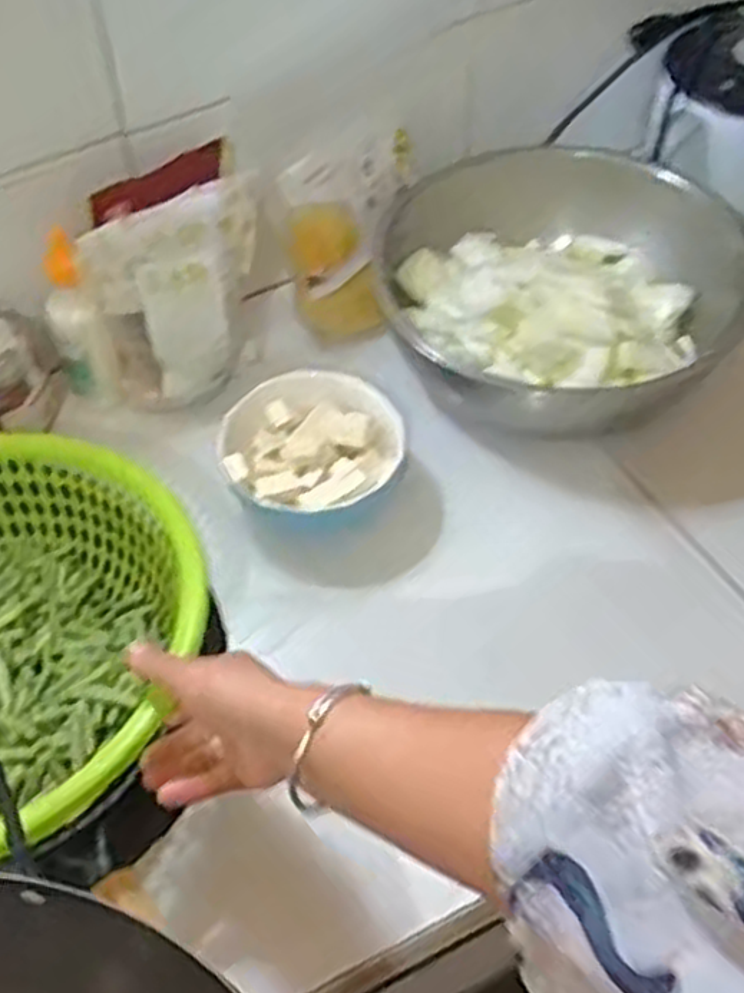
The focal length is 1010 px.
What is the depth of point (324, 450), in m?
0.762
